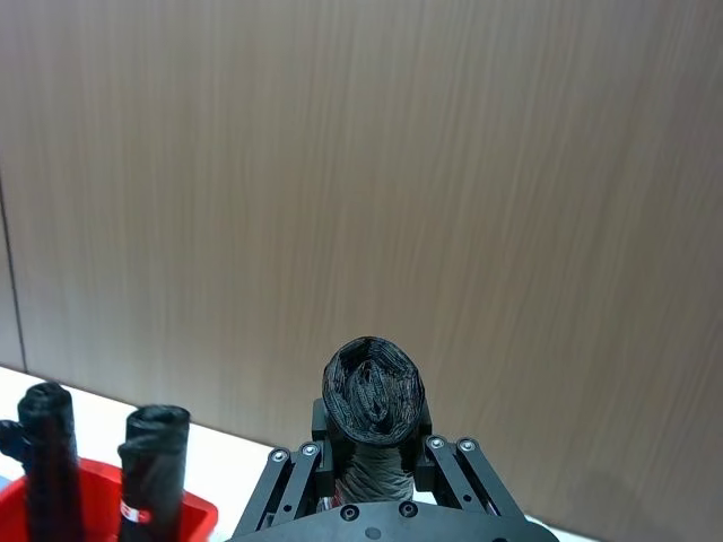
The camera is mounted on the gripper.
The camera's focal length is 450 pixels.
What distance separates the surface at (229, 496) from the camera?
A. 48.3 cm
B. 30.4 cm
A
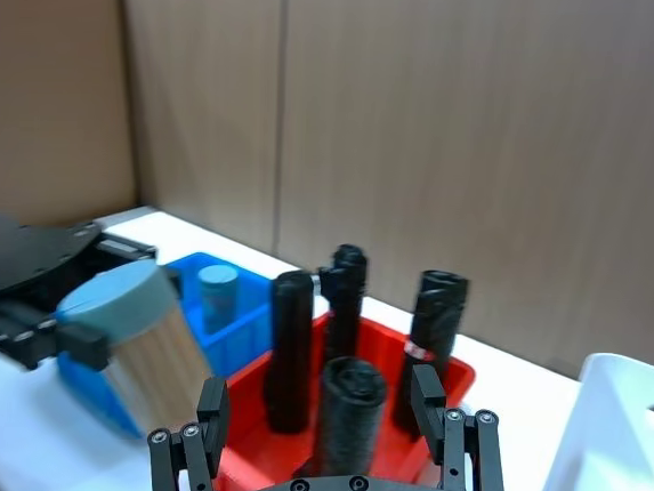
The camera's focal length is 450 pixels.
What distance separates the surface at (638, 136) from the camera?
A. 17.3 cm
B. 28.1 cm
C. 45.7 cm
C
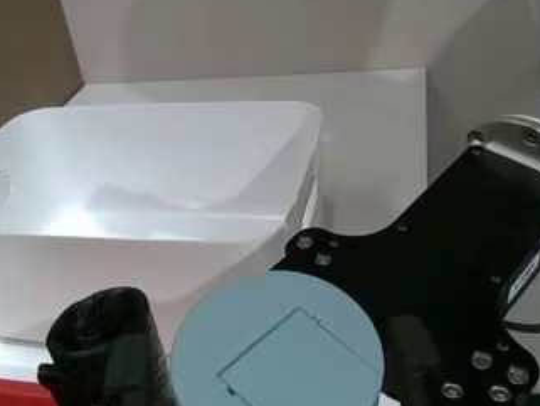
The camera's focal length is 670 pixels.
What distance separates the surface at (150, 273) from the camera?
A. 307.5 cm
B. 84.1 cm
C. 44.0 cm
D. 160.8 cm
C
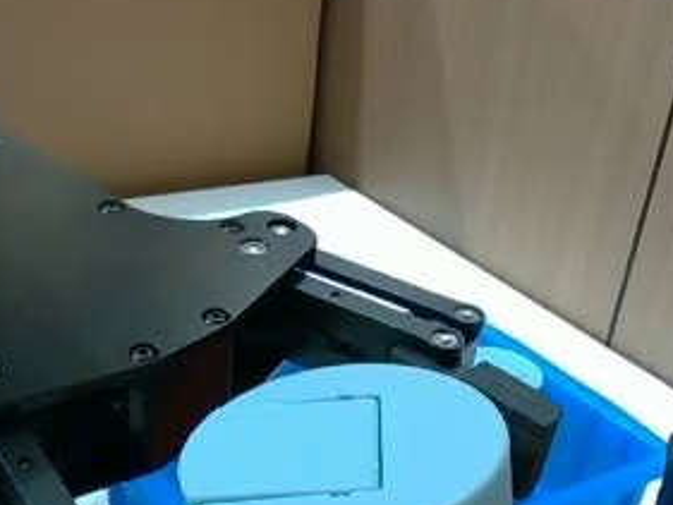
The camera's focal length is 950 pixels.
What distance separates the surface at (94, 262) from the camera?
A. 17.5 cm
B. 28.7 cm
A
